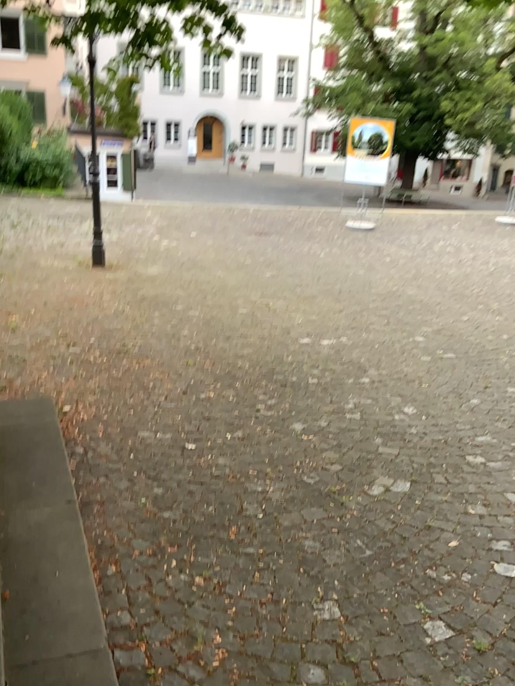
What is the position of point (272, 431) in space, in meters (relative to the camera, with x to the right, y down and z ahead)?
(0.09, 0.53, 4.07)

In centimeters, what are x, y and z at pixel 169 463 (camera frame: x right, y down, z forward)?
(-46, 64, 363)

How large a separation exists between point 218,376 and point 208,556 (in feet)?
7.38

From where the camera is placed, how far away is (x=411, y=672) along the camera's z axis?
223cm

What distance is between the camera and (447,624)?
2.46 meters

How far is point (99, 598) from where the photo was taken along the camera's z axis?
8.15 ft

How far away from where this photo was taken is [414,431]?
4.17 metres

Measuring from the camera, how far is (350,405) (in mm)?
4538

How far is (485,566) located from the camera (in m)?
2.80

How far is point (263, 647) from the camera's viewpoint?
2.34 m

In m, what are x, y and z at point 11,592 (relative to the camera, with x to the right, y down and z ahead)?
(-0.86, 0.88, 2.42)

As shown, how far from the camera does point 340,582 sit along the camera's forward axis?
269 cm

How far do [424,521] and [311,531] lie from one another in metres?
0.54

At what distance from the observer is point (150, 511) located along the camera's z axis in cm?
316
